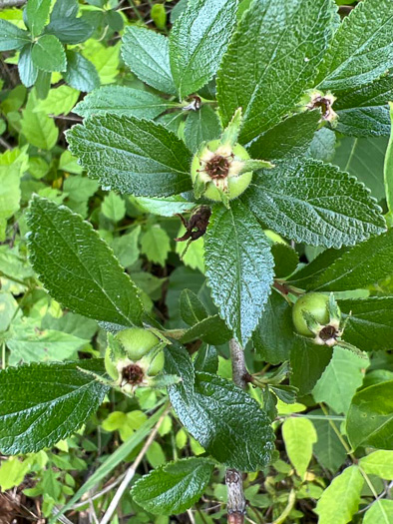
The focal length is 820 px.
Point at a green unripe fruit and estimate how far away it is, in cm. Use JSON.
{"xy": [220, 171], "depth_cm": 16.3}
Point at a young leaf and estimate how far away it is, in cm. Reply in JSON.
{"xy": [238, 267], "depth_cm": 17.0}
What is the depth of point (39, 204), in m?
0.163
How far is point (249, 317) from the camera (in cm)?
16.7
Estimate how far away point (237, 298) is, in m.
0.168
